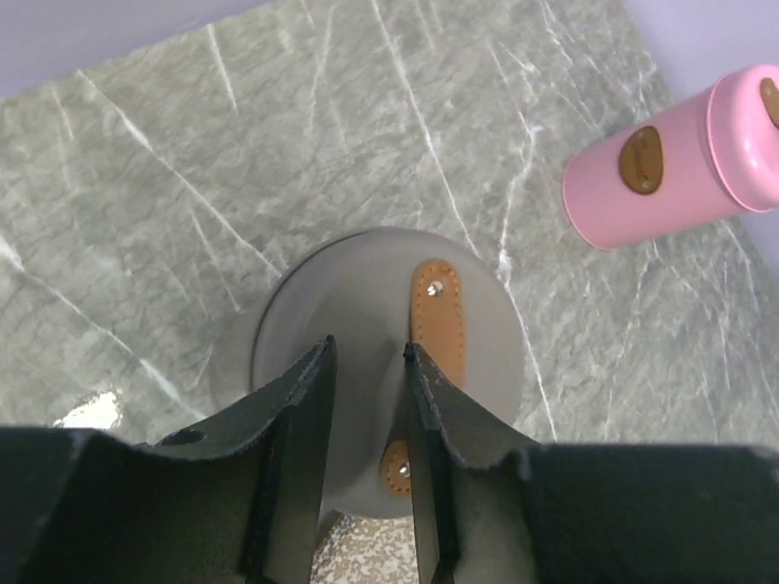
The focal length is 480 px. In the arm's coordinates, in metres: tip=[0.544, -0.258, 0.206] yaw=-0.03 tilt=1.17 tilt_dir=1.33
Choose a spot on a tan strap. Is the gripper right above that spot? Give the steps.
Tan strap: pixel (438, 319)
Spot straight below the gripper: (354, 355)
Gap right in the image ≈ 0.028 m
Gap up in the image ≈ 0.013 m
Image right, in the arm's axes = (cos(yaw), sin(yaw)) = (cos(-0.03), sin(-0.03)) = (1.000, -0.030)
Image up, in the arm's axes = (-sin(yaw), cos(yaw)) = (0.030, 1.000)
Move = gap right × image right + gap up × image up = 0.028 × (1.000, -0.030) + 0.013 × (0.030, 1.000) = (0.028, 0.012) m
Target = tip + move = (0.544, -0.258) + (0.028, 0.012) = (0.572, -0.246) m
Distance to move = √(0.028² + 0.012²) = 0.030 m
Lined up (within 0.02 m)? 0.030 ≥ 0.02, so no
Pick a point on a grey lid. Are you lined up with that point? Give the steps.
Grey lid: pixel (365, 292)
Spot straight below the gripper: (354, 355)
Gap right in the image ≈ 0.002 m
Gap up in the image ≈ 0.020 m
Image right, in the arm's axes = (cos(yaw), sin(yaw)) = (cos(-0.03), sin(-0.03)) = (1.000, -0.030)
Image up, in the arm's axes = (-sin(yaw), cos(yaw)) = (0.030, 1.000)
Move = gap right × image right + gap up × image up = 0.002 × (1.000, -0.030) + 0.020 × (0.030, 1.000) = (0.003, 0.020) m
Target = tip + move = (0.544, -0.258) + (0.003, 0.020) = (0.547, -0.238) m
Distance to move = √(0.003² + 0.020²) = 0.02022 m
Lined up (within 0.02 m)? 0.02022 ≥ 0.02, so no
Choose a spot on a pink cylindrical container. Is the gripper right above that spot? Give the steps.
Pink cylindrical container: pixel (682, 164)
Spot straight below the gripper: (354, 355)
Gap right in the image ≈ 0.284 m
Gap up in the image ≈ 0.167 m
Image right, in the arm's axes = (cos(yaw), sin(yaw)) = (cos(-0.03), sin(-0.03)) = (1.000, -0.030)
Image up, in the arm's axes = (-sin(yaw), cos(yaw)) = (0.030, 1.000)
Move = gap right × image right + gap up × image up = 0.284 × (1.000, -0.030) + 0.167 × (0.030, 1.000) = (0.289, 0.158) m
Target = tip + move = (0.544, -0.258) + (0.289, 0.158) = (0.833, -0.100) m
Distance to move = √(0.289² + 0.158²) = 0.329 m
Lined up (within 0.02 m)? 0.329 ≥ 0.02, so no
